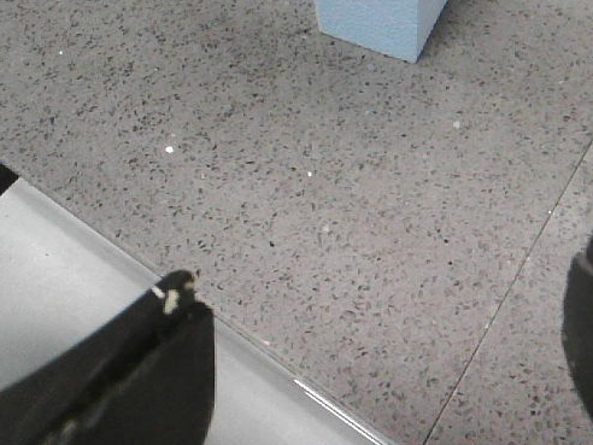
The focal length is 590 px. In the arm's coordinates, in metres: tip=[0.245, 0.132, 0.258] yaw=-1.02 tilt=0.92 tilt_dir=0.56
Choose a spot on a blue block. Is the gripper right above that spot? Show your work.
Blue block: pixel (383, 10)
Going straight down, the gripper lands at: (395, 420)
Offset right in the image ≈ 0.002 m
Offset up in the image ≈ 0.183 m
Image right, in the arm's axes = (cos(yaw), sin(yaw)) = (cos(-1.02), sin(-1.02)) = (0.523, -0.852)
Image up, in the arm's axes = (-sin(yaw), cos(yaw)) = (0.852, 0.523)
Move = offset right × image right + offset up × image up = 0.002 × (0.523, -0.852) + 0.183 × (0.852, 0.523) = (0.157, 0.094) m
Goal = tip + move = (0.245, 0.132) + (0.157, 0.094) = (0.402, 0.226) m
Distance to move = √(0.157² + 0.094²) = 0.183 m
Lined up (within 0.02 m)? 0.183 ≥ 0.02, so no
